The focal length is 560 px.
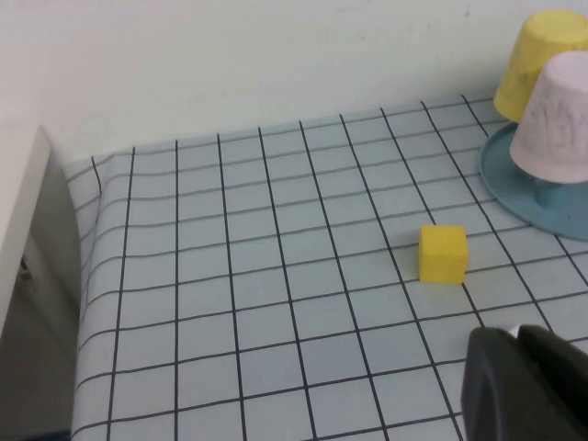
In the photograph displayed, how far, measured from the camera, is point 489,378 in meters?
0.095

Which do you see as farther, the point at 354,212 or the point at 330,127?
the point at 330,127

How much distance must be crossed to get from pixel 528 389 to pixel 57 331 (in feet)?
2.667

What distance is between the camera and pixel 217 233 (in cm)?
56.8

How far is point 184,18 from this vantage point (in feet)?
1.928

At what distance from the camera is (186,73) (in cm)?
63.1

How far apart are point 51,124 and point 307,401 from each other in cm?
44.6

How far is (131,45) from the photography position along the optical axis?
60.0cm

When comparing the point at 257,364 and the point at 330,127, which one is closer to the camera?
the point at 257,364

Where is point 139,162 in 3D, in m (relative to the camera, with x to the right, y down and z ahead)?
(-0.188, -0.076, 0.667)

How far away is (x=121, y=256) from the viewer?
55.3 cm

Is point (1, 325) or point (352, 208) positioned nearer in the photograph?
point (1, 325)

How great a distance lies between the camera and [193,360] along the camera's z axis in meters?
0.460

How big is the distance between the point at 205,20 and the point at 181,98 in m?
0.099

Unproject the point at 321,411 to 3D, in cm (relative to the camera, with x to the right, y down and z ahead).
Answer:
(1.8, 13.8, 42.0)

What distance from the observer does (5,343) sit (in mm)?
802

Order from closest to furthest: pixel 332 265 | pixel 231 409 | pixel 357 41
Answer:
pixel 231 409 → pixel 332 265 → pixel 357 41

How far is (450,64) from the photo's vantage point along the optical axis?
67.7cm

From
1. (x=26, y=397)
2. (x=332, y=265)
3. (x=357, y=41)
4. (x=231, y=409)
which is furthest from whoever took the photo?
(x=26, y=397)

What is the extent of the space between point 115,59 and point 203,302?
293 mm

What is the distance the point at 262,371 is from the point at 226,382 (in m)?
0.029

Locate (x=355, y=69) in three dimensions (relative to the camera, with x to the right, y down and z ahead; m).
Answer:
(0.068, -0.185, 0.661)

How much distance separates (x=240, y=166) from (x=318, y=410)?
0.318 meters
